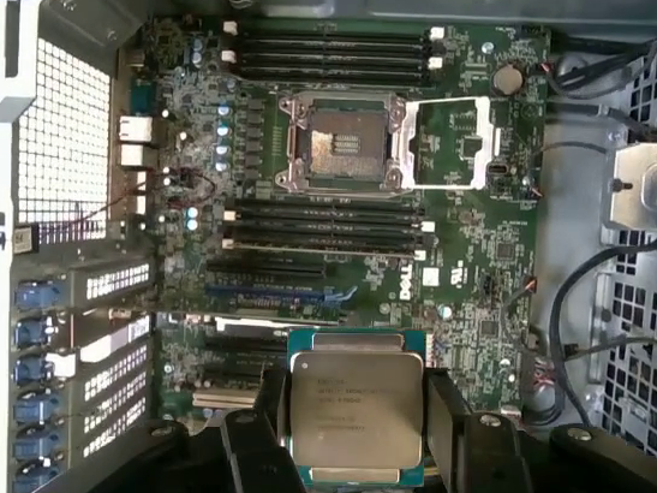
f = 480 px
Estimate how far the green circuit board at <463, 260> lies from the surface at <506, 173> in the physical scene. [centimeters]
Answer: 7.0 cm
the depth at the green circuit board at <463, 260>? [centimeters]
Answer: 35.7 cm
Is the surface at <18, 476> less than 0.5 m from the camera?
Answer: yep
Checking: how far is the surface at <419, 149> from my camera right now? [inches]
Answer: 13.8 in
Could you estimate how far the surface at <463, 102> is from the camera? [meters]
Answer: 0.348 m
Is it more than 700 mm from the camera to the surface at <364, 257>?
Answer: nope
